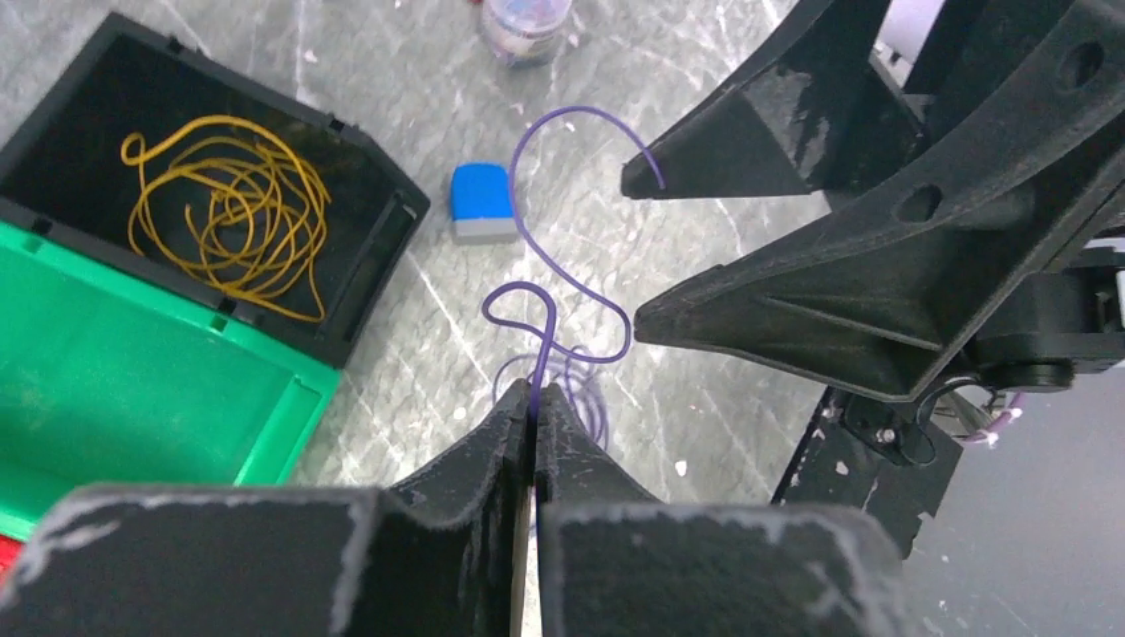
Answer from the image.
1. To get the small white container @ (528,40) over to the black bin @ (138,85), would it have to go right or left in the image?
left
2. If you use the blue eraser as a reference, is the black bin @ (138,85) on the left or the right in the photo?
left
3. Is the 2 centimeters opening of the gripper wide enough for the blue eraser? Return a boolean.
false
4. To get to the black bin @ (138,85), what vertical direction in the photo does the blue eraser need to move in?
up
